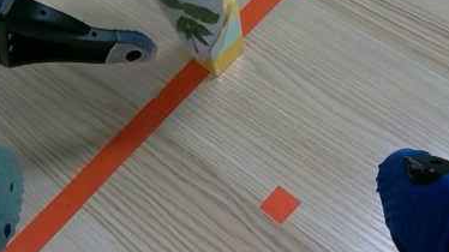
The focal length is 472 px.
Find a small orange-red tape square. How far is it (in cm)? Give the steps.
Position in the image: (279, 203)
Opposite edges: (268, 216), (289, 193)
Size in the image = √((289 - 268)² + (216 - 193)²) = 31 px
Real size ≈ 2.1 cm
Distance = focal length × real size / size in the image = 472 × 2.1 / 31 = 32.0 cm
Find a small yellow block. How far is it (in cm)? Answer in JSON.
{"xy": [226, 44], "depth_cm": 34.0}
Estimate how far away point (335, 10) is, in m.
0.38
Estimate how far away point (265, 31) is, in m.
0.38
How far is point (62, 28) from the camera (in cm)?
26.0
